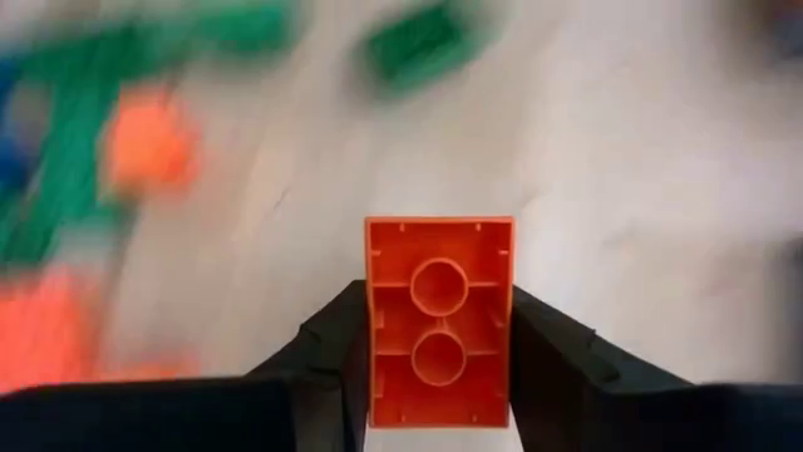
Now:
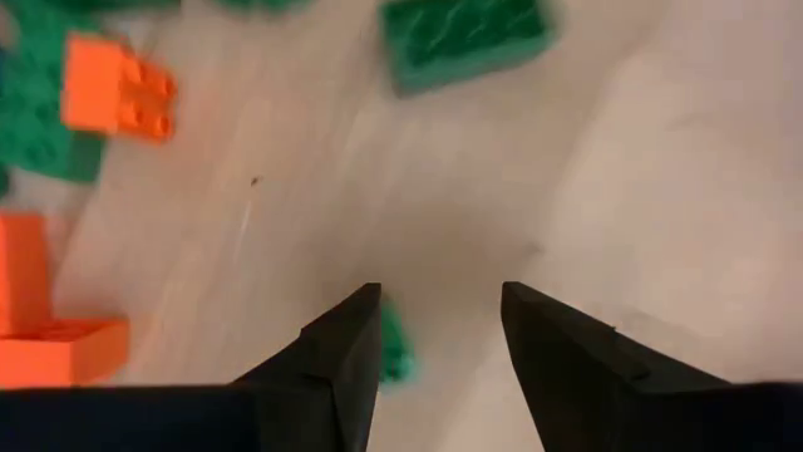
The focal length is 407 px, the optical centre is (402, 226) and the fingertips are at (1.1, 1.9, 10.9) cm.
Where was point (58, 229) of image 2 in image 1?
[103, 285]
